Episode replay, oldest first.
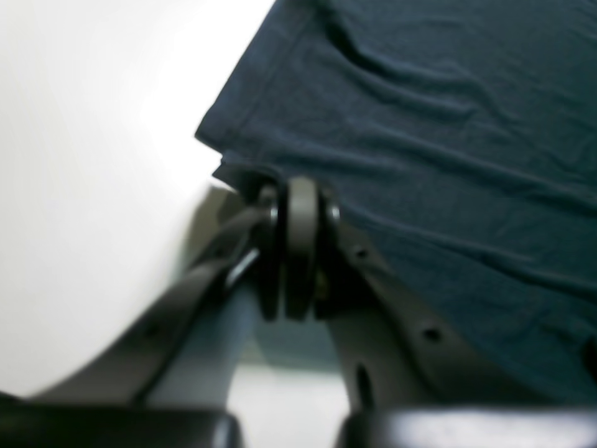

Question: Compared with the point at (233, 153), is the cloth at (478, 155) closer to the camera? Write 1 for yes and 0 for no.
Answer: 0

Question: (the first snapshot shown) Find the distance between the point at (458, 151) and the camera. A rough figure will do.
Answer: 10 inches.

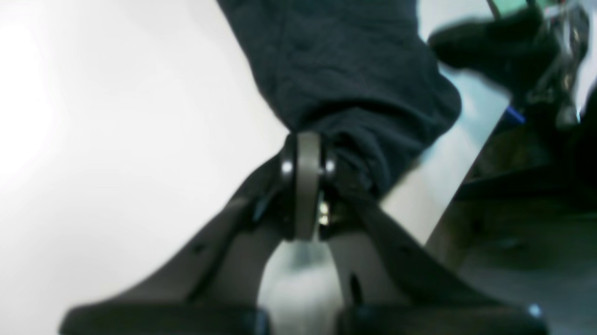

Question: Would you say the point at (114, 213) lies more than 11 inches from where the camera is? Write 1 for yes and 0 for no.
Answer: 0

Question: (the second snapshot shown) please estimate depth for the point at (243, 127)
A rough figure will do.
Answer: 6 inches.

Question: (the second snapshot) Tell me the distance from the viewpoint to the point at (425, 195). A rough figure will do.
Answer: 10 inches.

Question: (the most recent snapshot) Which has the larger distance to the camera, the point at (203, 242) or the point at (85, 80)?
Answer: The point at (85, 80).

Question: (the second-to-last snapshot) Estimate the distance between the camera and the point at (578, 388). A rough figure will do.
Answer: 9 inches.

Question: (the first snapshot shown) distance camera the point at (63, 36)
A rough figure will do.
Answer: 7 inches.

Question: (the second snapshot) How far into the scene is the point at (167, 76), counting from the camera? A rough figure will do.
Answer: 6 inches.

